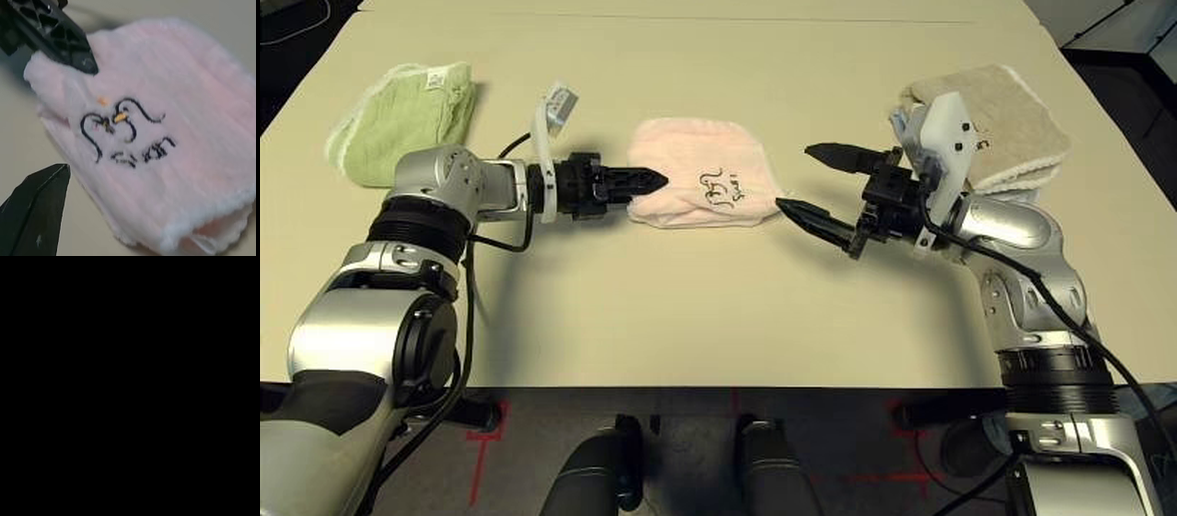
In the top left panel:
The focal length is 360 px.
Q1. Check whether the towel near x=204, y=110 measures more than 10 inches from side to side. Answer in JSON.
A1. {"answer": false}

